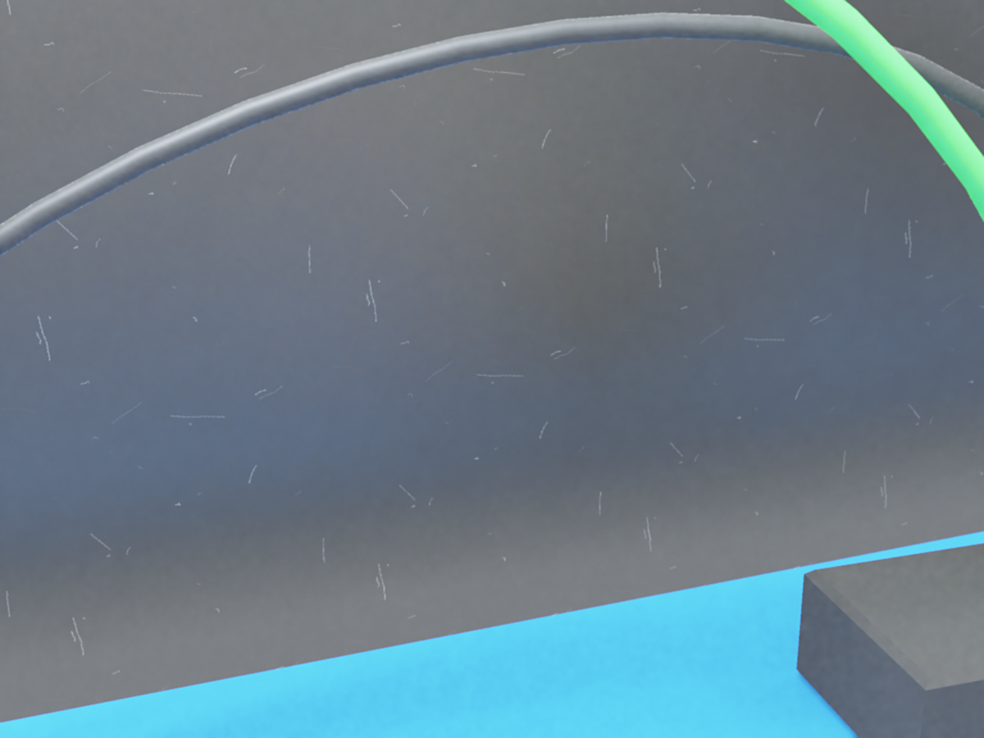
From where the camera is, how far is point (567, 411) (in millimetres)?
477

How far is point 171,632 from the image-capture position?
45.4 cm

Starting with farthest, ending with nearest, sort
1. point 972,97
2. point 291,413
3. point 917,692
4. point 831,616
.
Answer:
point 291,413
point 831,616
point 917,692
point 972,97

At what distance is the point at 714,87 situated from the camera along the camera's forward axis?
45.8 cm

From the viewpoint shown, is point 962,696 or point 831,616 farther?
point 831,616

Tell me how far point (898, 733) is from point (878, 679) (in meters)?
0.013

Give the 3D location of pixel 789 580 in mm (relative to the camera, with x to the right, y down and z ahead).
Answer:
(90, 64, 453)

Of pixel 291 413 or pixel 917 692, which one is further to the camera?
pixel 291 413

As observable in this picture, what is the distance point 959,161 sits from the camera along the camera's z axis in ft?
0.992

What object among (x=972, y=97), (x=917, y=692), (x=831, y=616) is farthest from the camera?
(x=831, y=616)

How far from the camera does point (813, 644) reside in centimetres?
39.1

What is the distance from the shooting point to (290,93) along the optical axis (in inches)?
11.41

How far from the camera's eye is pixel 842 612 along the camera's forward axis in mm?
374

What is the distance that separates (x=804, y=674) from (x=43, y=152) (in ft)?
0.802

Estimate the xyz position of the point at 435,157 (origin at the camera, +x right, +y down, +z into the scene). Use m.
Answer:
(-0.016, -0.061, 0.433)

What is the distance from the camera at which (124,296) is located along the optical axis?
41.5 centimetres

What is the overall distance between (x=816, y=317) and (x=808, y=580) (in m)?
0.134

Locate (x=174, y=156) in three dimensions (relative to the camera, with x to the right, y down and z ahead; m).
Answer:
(-0.061, -0.041, 0.289)

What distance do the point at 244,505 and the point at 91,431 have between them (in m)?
0.052

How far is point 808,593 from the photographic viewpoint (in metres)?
0.390

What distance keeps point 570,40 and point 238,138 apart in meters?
0.143

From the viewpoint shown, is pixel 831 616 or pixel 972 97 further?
pixel 831 616

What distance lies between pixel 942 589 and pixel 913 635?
2.6 centimetres
